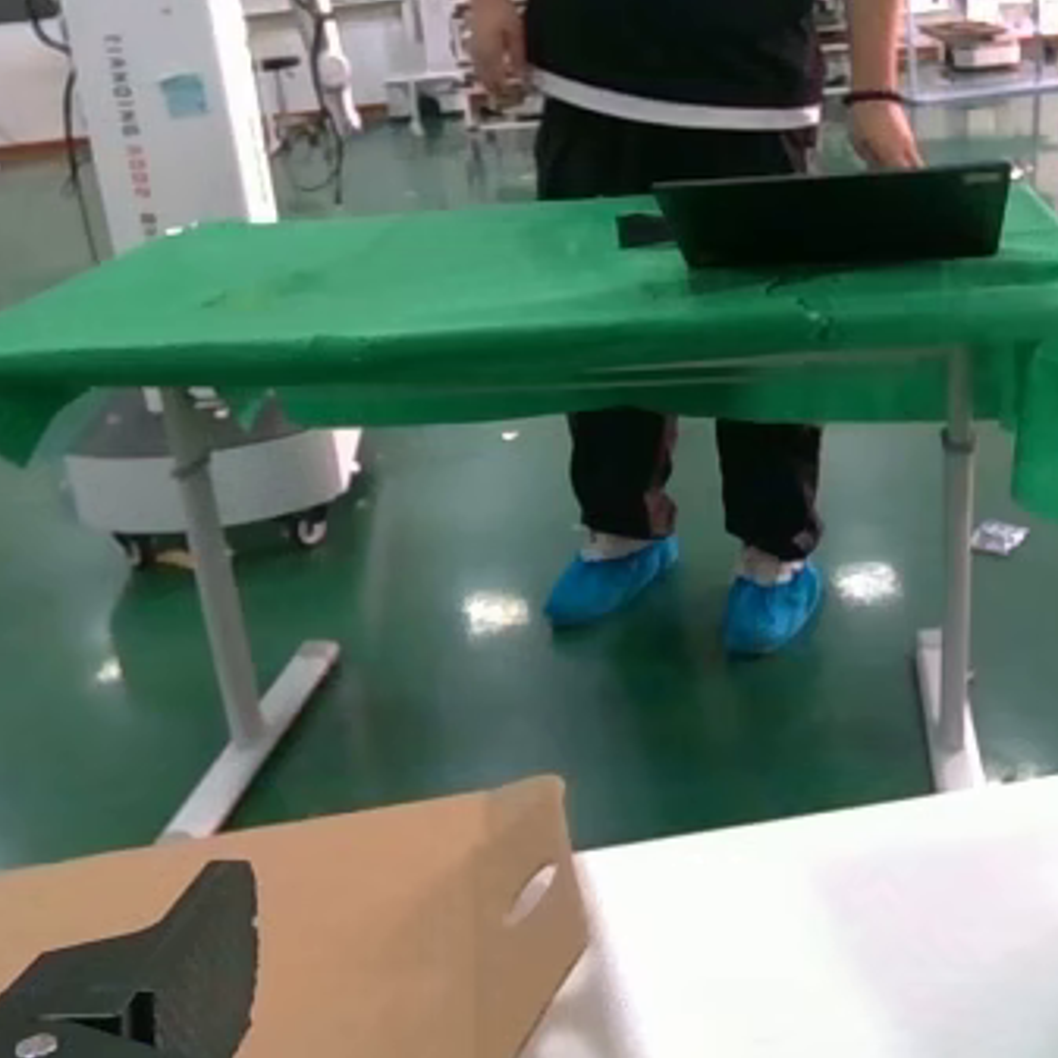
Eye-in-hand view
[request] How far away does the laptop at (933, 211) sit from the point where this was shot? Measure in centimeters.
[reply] Looks like 116.0 centimeters.
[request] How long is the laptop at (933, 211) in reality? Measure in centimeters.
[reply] I'd guess 32.6 centimeters.
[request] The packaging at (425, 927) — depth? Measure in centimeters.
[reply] Somewhere near 43.3 centimeters.
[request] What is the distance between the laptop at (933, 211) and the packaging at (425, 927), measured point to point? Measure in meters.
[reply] Roughly 0.886 meters in a straight line.
